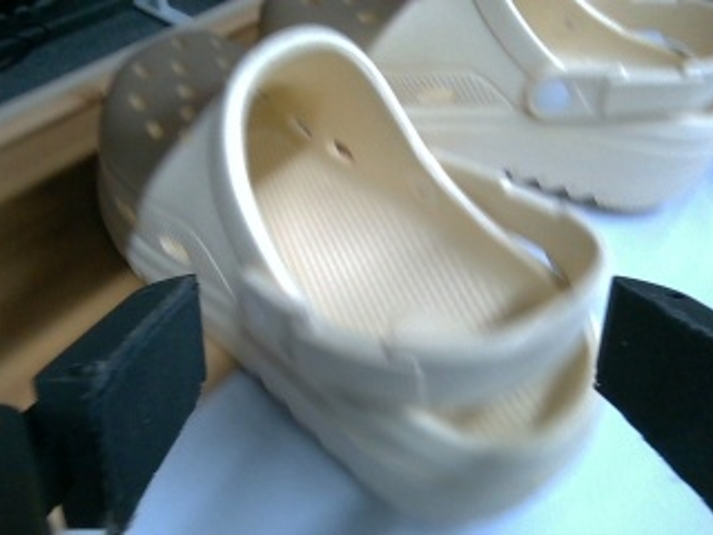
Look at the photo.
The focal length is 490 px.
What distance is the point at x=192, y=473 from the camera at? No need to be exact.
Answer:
That's 7 inches.
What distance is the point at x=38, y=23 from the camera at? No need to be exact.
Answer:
That's 71 inches.
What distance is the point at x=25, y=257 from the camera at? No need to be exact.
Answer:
That's 9 inches.
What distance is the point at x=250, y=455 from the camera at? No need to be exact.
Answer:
That's 7 inches.
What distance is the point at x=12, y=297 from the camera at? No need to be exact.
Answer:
That's 9 inches.
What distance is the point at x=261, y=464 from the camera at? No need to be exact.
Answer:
That's 7 inches.
